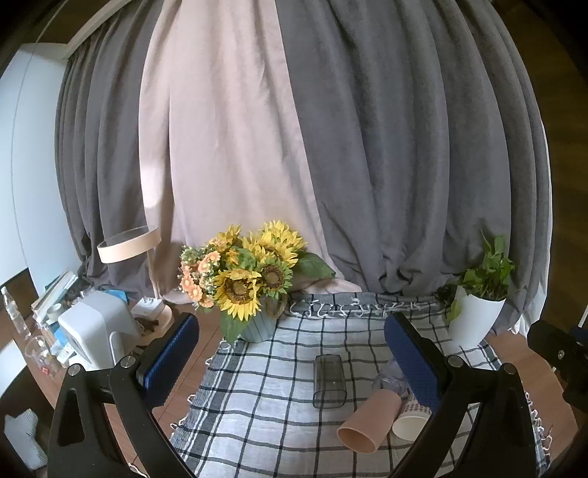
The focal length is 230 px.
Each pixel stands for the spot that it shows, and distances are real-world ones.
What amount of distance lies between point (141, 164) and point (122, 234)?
8.16 inches

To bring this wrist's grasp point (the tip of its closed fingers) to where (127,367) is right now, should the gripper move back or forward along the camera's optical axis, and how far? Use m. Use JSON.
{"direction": "back", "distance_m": 0.072}

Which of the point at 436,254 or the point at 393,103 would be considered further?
the point at 436,254

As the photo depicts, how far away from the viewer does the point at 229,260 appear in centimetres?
38.3

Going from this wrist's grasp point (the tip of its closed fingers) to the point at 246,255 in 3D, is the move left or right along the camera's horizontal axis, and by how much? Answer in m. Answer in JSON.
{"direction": "left", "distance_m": 0.079}

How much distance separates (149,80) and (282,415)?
34.32 inches

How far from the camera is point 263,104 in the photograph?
0.421 meters

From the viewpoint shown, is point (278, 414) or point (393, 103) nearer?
point (278, 414)

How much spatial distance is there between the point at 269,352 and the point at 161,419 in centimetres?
29.2

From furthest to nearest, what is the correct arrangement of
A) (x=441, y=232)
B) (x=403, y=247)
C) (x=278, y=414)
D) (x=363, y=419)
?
(x=403, y=247) → (x=441, y=232) → (x=278, y=414) → (x=363, y=419)

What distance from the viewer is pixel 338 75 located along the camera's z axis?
1.188 ft

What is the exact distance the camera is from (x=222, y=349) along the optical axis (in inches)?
19.14

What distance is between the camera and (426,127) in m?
0.375

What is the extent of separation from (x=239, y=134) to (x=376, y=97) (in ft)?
1.082

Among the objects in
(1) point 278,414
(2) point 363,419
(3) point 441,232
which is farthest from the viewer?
(3) point 441,232

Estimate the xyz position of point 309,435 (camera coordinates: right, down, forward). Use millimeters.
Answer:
(31, 309, 282)

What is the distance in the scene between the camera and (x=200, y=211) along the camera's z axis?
52.8cm

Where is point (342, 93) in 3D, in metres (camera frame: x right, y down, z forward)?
(0.106, -0.325, 0.379)

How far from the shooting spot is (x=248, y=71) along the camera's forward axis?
0.390m

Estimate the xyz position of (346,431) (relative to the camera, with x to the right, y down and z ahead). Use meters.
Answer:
(0.087, 0.287, 0.264)

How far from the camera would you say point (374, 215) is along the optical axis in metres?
0.488

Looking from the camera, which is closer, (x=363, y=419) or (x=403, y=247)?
(x=363, y=419)

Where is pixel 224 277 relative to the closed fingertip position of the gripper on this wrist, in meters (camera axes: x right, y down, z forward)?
(-0.113, 0.011, 0.239)

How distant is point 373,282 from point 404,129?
41.0 centimetres

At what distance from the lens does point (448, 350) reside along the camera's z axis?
1.342ft

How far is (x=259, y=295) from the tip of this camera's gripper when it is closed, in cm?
24.8

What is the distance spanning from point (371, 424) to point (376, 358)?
21.1 centimetres
